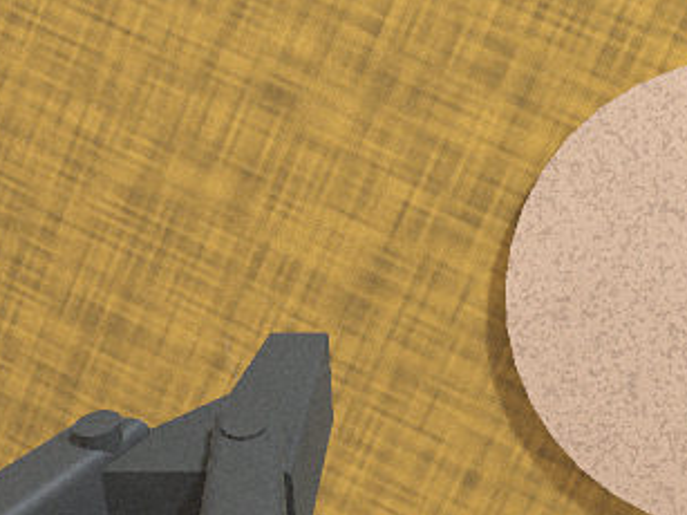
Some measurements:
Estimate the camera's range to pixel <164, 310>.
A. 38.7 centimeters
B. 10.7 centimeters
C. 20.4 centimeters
C.
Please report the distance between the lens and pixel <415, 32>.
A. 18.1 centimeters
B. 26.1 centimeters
A.
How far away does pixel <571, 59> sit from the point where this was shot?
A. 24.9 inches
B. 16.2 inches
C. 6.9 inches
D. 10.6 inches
C.
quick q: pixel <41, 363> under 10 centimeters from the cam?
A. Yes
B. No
B.
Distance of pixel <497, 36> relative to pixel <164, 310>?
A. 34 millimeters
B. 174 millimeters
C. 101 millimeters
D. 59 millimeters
C.
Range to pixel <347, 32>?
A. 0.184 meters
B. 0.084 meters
A.
